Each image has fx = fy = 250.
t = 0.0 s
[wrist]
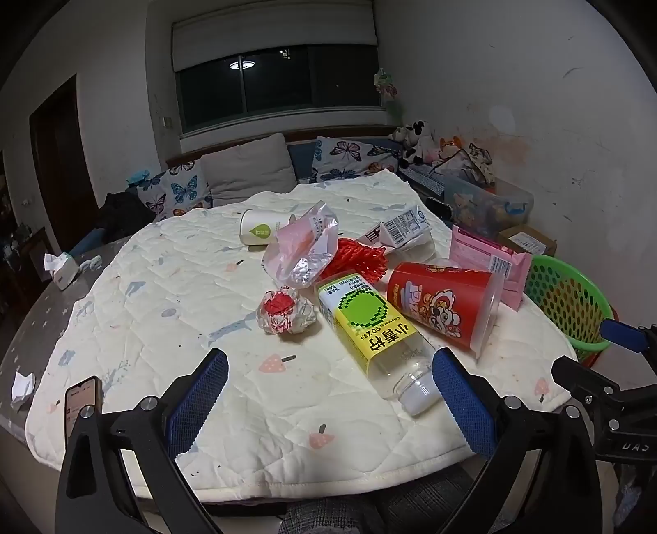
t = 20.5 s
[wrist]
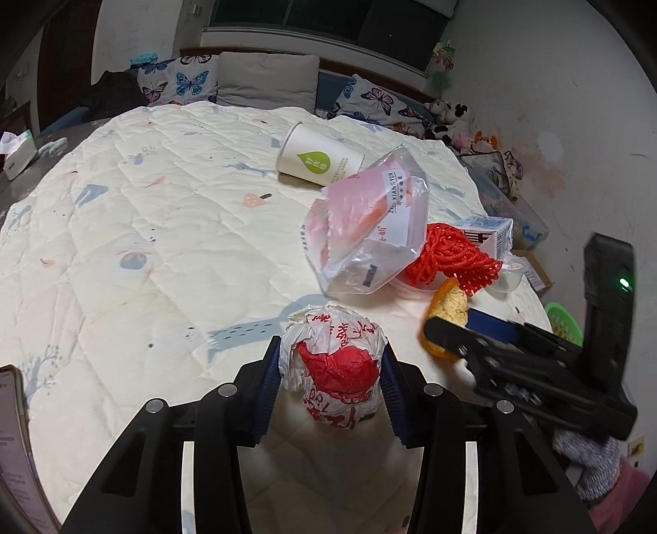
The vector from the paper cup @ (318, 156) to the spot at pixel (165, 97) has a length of 1494 mm.
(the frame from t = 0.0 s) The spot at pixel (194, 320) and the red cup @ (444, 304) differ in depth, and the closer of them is the red cup @ (444, 304).
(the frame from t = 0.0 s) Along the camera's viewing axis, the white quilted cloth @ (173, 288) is 359 mm out.
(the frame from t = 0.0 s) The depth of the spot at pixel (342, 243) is 300 mm.
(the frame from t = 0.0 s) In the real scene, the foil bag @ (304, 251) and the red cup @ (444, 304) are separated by 163 mm, point to point.
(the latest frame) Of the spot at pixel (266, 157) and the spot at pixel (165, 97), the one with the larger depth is the spot at pixel (165, 97).
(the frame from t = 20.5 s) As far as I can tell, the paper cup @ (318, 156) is 236 mm from the camera.
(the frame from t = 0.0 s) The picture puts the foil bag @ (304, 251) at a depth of 289 mm.
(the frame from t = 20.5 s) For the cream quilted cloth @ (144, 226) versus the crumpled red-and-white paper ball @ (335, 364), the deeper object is the cream quilted cloth.
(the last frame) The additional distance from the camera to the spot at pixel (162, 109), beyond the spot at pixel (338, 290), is 182 mm.
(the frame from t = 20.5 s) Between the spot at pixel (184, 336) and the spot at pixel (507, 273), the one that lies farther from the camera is the spot at pixel (507, 273).
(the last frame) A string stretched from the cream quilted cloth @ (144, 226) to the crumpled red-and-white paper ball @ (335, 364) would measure 206 mm.
